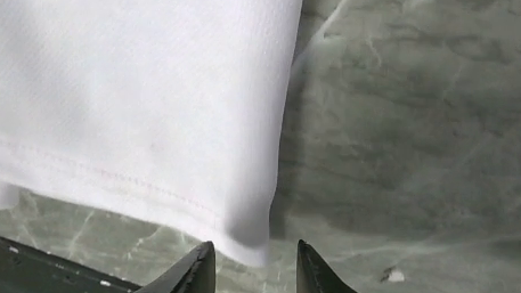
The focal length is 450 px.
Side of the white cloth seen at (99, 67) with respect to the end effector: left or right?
Left.
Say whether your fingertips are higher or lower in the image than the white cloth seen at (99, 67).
Lower.
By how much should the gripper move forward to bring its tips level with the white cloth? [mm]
~37 millimeters.
